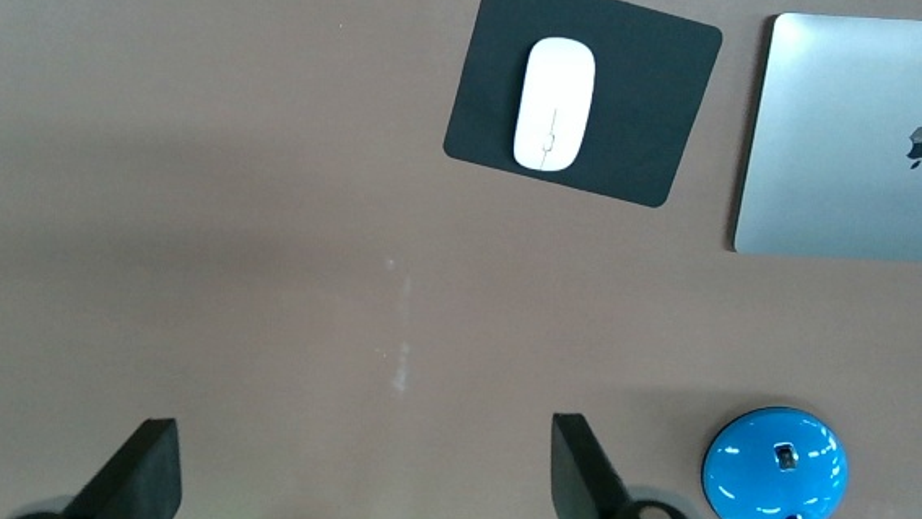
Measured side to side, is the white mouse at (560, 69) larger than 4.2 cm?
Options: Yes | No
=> Yes
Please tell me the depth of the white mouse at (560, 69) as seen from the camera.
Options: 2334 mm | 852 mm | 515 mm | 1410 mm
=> 515 mm
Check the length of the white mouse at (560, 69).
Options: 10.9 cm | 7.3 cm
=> 10.9 cm
